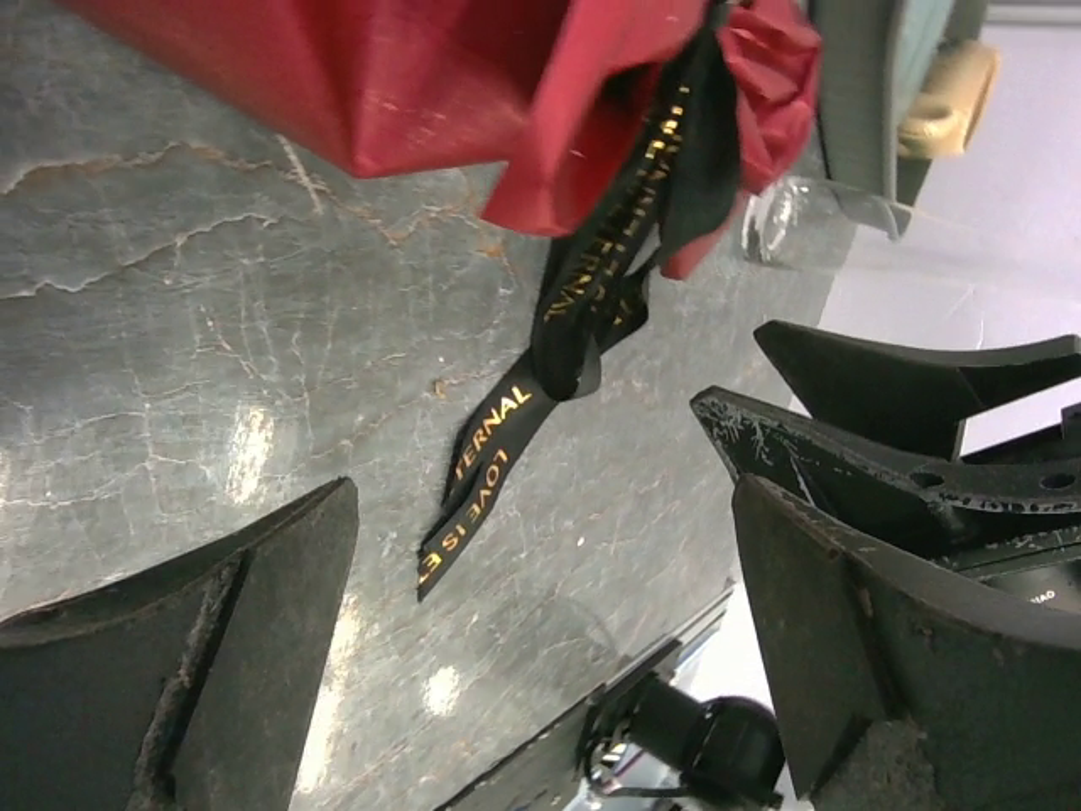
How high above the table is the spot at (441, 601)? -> around 0.000 m
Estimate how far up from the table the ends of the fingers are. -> around 0.088 m
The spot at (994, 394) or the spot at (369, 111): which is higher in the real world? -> the spot at (994, 394)
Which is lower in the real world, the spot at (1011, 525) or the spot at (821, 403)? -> the spot at (821, 403)
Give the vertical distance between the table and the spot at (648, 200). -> around 0.040 m
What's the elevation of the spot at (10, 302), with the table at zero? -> around 0.000 m
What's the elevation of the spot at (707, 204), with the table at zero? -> around 0.059 m
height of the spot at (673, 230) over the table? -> around 0.051 m
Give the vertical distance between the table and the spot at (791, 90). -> around 0.055 m
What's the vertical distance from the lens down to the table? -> around 0.157 m
